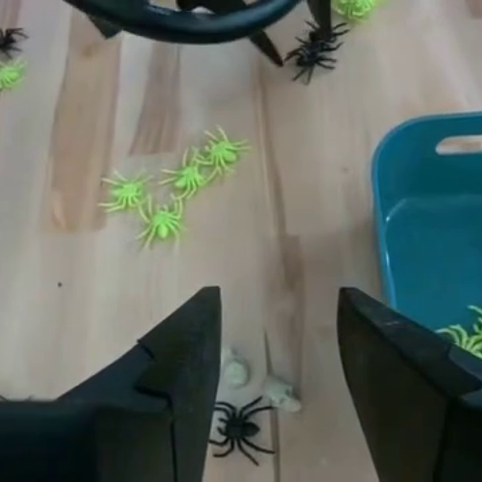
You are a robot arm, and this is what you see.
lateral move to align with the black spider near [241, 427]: 13 millimetres left
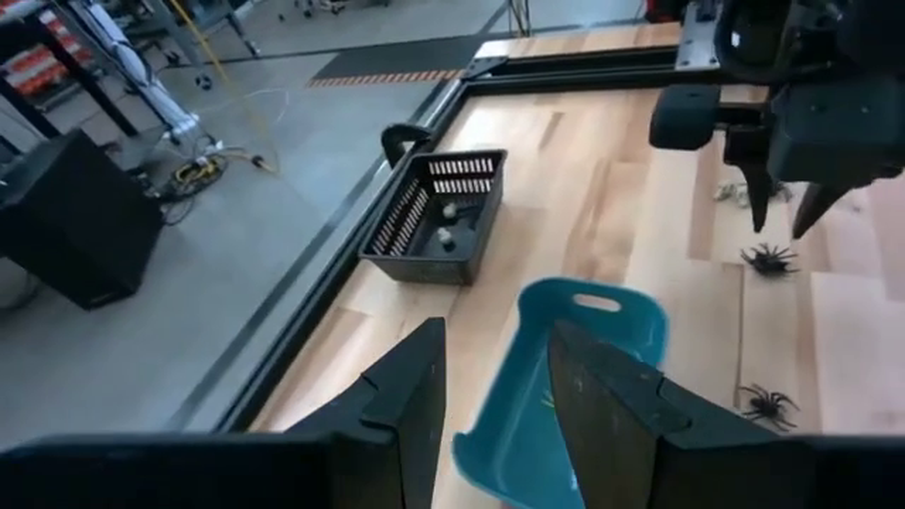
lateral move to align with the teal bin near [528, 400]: 42 millimetres right
